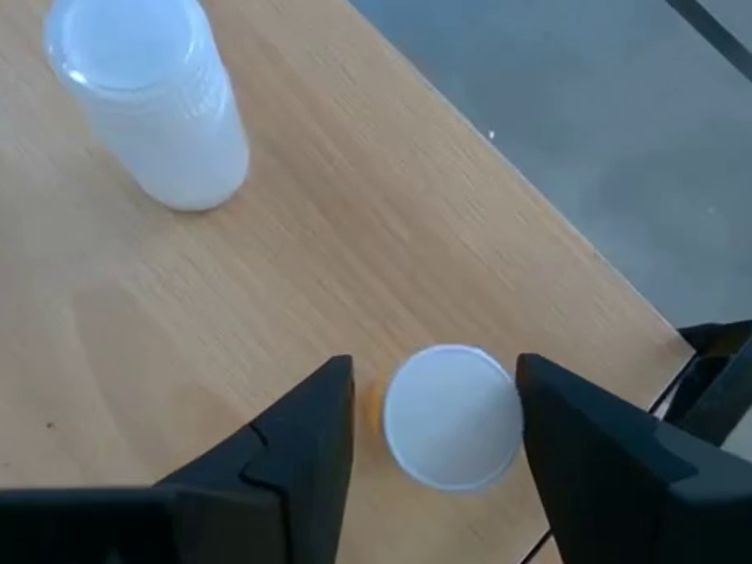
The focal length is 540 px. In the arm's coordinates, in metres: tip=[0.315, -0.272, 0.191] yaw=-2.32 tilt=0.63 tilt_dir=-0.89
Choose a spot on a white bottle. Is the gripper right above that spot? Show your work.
White bottle: pixel (136, 60)
Going straight down, the gripper lands at: (446, 375)
Offset right in the image ~ -0.064 m
Offset up in the image ~ 0.059 m
Image right, in the arm's axes = (cos(yaw), sin(yaw)) = (cos(-2.32), sin(-2.32)) = (-0.681, -0.732)
Image up, in the arm's axes = (-sin(yaw), cos(yaw)) = (0.732, -0.681)
Move = offset right * image right + offset up * image up = -0.064 * (-0.681, -0.732) + 0.059 * (0.732, -0.681) = (0.087, 0.007) m
Target = tip + move = (0.315, -0.272) + (0.087, 0.007) = (0.402, -0.265) m
Distance to move = sqrt(0.087**2 + 0.007**2) = 0.087 m
Lined up (within 0.02 m)? 0.087 >= 0.02, so no
